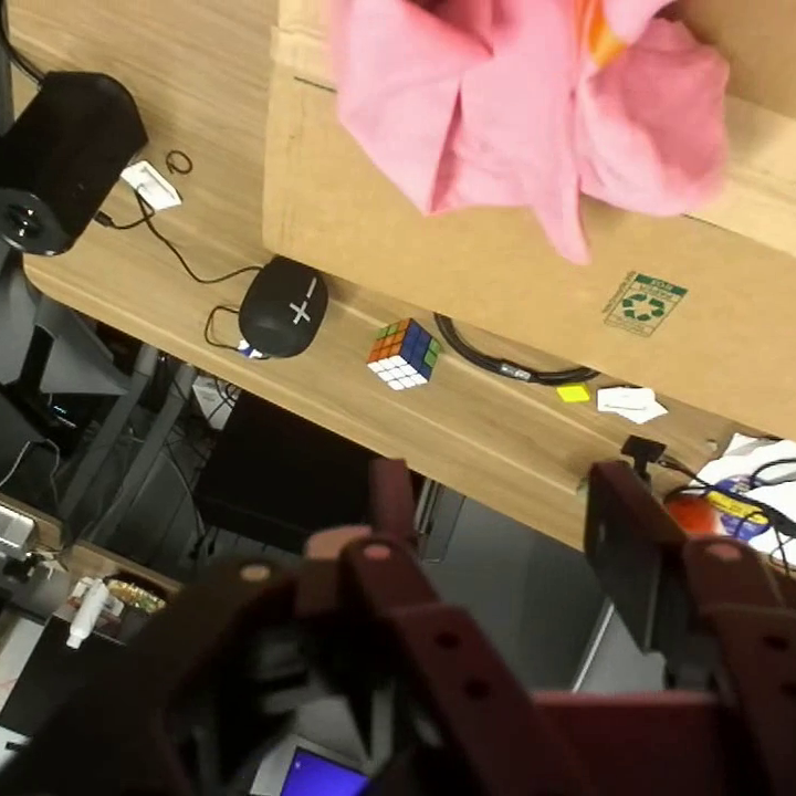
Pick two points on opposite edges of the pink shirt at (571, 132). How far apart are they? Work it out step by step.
Actual span ≈ 16.5 cm
Edge pixels: (348, 132), (725, 132)
Span in the image = 725 - 348 = 377 px
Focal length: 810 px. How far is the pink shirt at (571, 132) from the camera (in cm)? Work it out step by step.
Distance from the camera = focal length × actual span / span in the image = 810 × 16.5 / 377 = 35.5 cm
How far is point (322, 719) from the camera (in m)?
3.00
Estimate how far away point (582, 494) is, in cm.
121.3
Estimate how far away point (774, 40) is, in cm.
31.6
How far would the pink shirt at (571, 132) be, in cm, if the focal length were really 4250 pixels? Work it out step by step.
Distance from the camera = focal length × actual span / span in the image = 4250 × 16.5 / 377 = 186.0 cm
